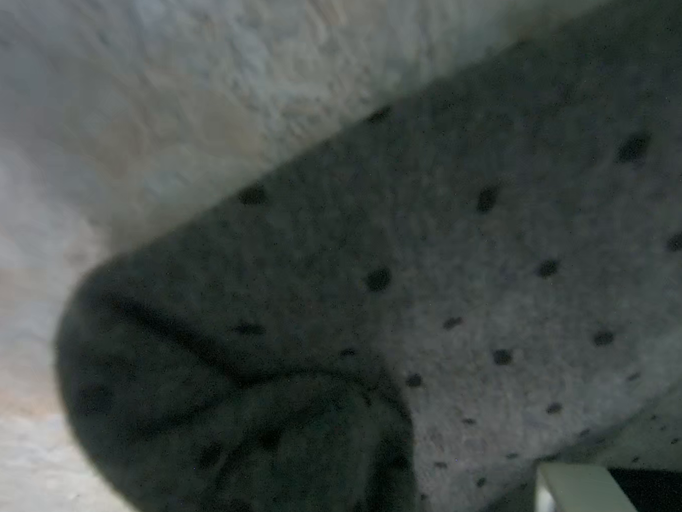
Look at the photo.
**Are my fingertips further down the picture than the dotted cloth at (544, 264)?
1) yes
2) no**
1

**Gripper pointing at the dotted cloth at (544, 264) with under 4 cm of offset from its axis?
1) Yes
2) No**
2

